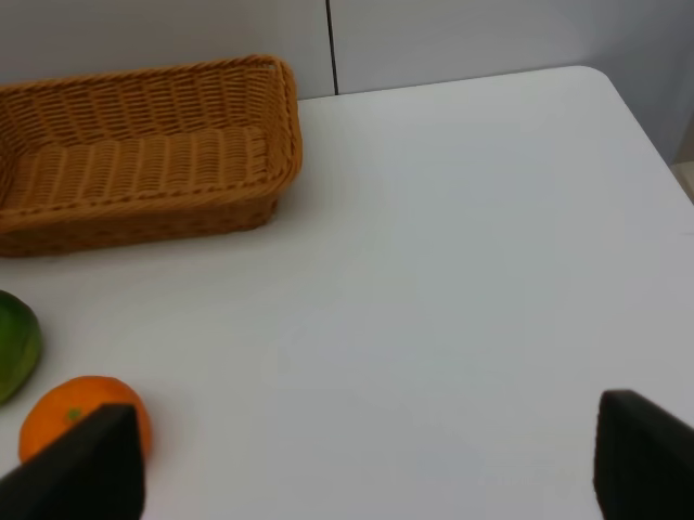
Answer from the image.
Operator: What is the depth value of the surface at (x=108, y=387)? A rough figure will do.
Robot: 39 centimetres
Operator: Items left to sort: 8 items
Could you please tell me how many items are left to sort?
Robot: 8 items
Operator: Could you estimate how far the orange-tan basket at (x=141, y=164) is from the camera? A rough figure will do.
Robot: 62 centimetres
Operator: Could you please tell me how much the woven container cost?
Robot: I can't tell from the photo.
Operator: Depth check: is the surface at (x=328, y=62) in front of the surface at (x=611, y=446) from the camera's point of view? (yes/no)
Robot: no
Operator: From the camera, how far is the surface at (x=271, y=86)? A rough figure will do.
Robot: 62 centimetres
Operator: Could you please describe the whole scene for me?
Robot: A brown woven basket sits on a white tabletop, near the back left. In front of it are a round orange fruit and a green object that is partly cut off by the left edge of the photo. Dark gripper fingers show at the lower corners, and there is a grey panel behind the table.
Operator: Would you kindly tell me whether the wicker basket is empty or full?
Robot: It looks empty.
